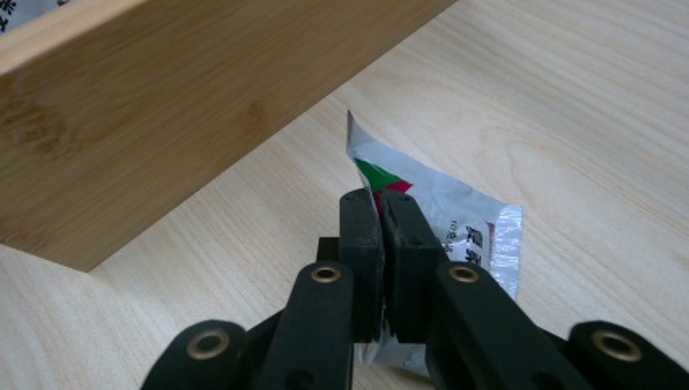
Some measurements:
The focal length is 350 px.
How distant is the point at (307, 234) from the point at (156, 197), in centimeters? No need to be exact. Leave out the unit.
6
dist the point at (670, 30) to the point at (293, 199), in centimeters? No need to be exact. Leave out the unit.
21
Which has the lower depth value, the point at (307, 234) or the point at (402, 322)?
point at (402, 322)
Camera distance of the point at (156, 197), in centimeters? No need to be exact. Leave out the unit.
13
